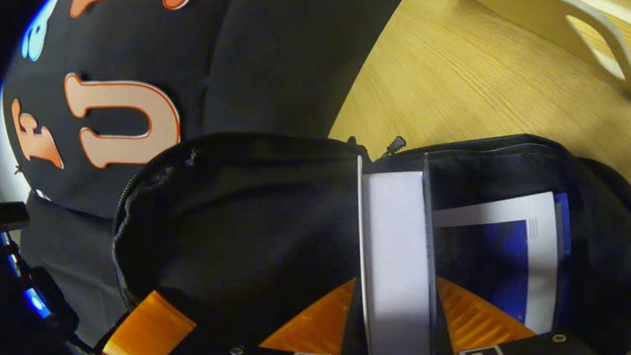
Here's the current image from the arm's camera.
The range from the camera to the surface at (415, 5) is 375 millimeters.
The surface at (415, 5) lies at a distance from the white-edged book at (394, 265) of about 494 millimeters.
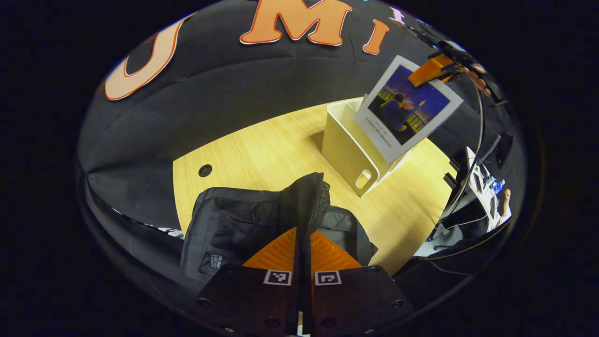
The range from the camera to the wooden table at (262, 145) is 510 millimeters.
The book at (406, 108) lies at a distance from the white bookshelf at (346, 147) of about 191 millimeters.
